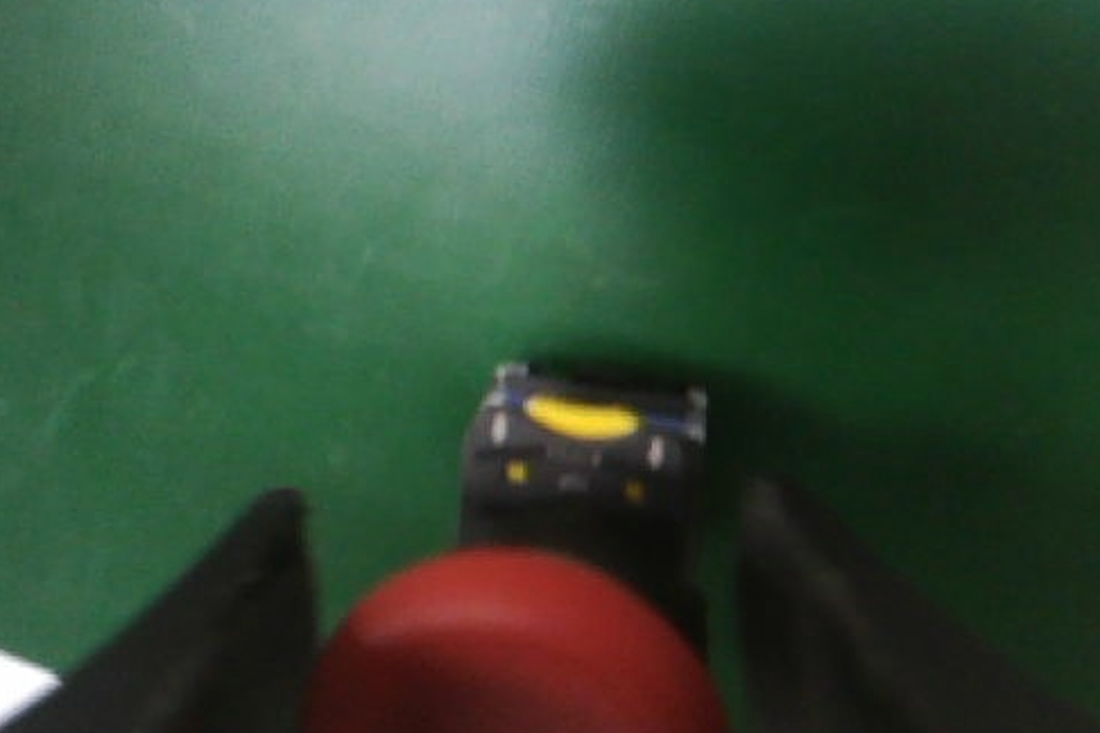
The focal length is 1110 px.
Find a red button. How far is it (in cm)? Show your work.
Location: (501, 693)
Opposite edges: (311, 692), (714, 692)
Apparent size = 714 − 311 = 403 px
Actual size ≈ 3.6 cm
Distance = focal length × actual size / apparent size = 1110 × 3.6 / 403 = 9.9 cm
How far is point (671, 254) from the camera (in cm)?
15.8
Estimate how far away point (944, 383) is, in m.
0.155
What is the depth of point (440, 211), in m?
0.162
